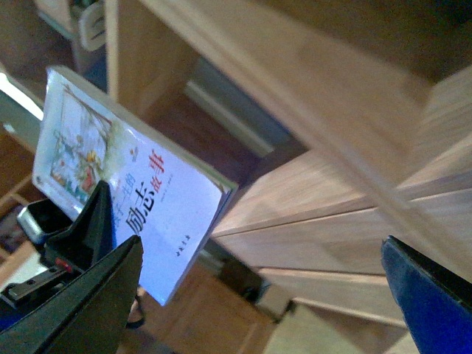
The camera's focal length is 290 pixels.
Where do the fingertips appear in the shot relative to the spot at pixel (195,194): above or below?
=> below
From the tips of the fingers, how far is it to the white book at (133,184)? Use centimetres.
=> 15.6
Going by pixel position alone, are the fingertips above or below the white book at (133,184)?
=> below
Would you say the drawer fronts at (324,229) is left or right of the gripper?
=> right
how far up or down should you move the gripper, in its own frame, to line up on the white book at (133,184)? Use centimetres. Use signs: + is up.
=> -4.7
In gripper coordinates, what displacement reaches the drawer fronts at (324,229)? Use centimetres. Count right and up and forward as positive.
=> (11.8, -20.2, 25.3)
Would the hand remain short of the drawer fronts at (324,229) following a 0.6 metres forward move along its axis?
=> no
